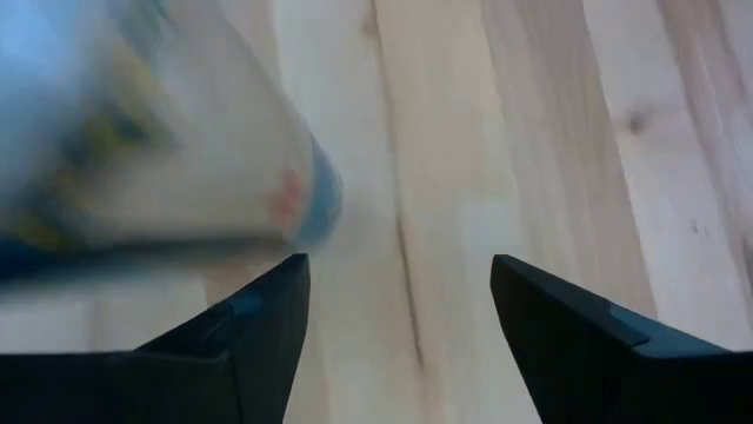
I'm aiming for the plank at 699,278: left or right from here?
right
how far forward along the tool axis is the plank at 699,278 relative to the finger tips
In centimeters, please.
around 3.6 cm
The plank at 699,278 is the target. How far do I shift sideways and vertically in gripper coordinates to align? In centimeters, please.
right 11.9 cm, down 2.1 cm
